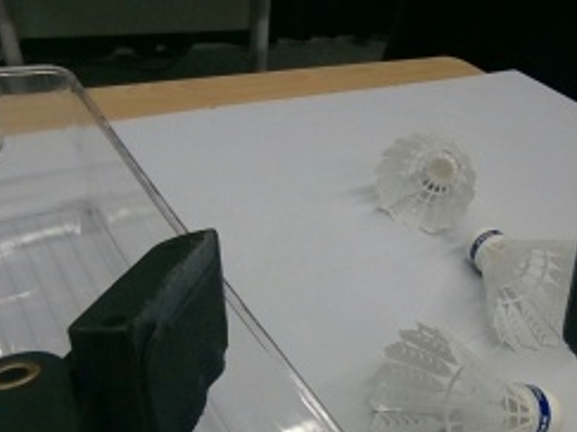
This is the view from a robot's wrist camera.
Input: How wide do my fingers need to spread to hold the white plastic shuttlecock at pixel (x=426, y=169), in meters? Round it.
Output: That'd be about 0.06 m.
